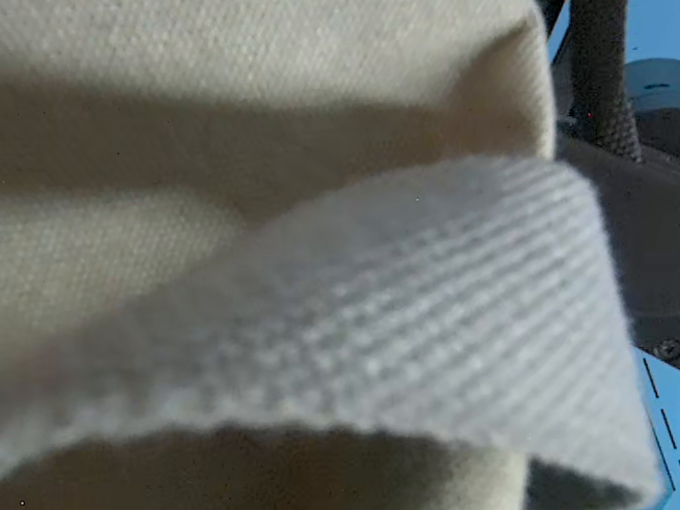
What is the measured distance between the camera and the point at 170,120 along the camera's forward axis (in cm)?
6.3

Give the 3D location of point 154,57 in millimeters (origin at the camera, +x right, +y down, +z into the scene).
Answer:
(-16, -16, 61)

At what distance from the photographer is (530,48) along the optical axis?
77 millimetres

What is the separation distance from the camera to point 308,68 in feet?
0.221

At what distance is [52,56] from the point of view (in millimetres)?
57

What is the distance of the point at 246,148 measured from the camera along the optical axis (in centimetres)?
6.7

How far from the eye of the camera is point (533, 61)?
0.076 metres

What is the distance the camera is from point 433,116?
0.075 m

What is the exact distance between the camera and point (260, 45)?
64 millimetres

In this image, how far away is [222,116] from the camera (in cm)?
6.5
